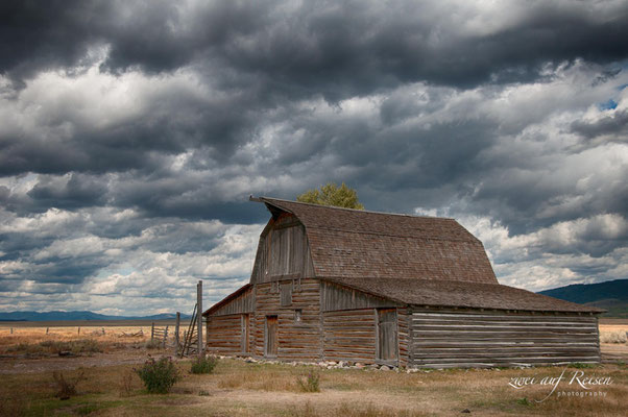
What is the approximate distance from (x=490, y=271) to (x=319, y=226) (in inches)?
527

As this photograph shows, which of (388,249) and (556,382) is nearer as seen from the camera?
(556,382)

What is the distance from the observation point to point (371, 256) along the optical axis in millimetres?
34312

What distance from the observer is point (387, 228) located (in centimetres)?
3766

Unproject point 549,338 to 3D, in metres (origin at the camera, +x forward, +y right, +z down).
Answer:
(29.94, 12.04, 6.65)

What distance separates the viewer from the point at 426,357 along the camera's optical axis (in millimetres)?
25750

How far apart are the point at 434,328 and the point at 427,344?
2.68ft

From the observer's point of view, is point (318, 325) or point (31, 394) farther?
point (318, 325)

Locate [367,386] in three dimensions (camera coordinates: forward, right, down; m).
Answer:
(20.05, 1.84, 6.10)

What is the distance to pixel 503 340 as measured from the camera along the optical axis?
92.8 feet

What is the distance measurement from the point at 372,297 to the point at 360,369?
335cm

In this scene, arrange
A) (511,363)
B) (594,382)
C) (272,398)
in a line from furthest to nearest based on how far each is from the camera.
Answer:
1. (511,363)
2. (594,382)
3. (272,398)

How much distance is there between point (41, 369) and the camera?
2802cm

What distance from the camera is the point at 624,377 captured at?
21.7 meters

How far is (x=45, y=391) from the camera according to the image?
1858 centimetres

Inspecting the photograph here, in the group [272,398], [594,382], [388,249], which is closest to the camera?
[272,398]

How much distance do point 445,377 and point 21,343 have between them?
39.5 m

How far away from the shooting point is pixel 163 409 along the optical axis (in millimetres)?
14492

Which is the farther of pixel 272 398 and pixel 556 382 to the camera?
pixel 556 382

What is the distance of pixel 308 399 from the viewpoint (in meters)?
16.1

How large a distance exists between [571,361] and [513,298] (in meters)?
4.23

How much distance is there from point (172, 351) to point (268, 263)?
41.1ft

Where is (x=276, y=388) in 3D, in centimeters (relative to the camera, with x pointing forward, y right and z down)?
(1880, -119, 578)
